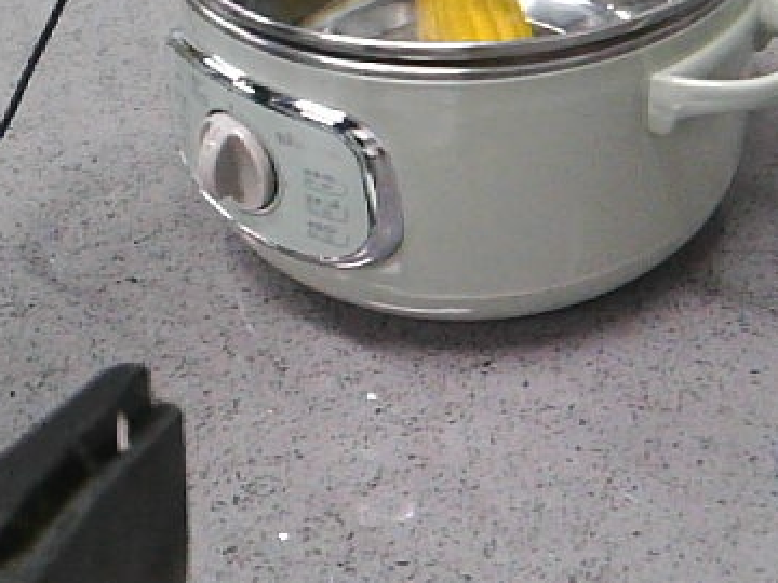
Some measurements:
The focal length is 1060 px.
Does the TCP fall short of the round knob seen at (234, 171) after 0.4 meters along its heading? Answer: no
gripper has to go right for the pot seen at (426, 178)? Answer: no
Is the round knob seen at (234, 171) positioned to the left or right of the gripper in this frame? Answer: From what I can see, left.
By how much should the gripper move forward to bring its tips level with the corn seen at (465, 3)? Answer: That'd be 34.5 centimeters.
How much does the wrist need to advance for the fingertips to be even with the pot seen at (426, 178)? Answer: 23.6 centimeters from the fingertips.
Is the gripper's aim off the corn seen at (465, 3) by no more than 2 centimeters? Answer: no
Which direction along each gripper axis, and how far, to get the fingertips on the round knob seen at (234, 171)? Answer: Shift 8.5 centimeters to the left, 7.6 centimeters down and 26.0 centimeters forward.
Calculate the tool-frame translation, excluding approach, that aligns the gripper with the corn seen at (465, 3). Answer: The in-plane displacement from the gripper axis to the corn seen at (465, 3) amounts to 0.1 centimeters to the left and 3.2 centimeters down.
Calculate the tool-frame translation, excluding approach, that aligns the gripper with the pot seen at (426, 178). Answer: To line the gripper up with the pot seen at (426, 178) in its own frame, it should move 1.5 centimeters to the left and 6.8 centimeters down.
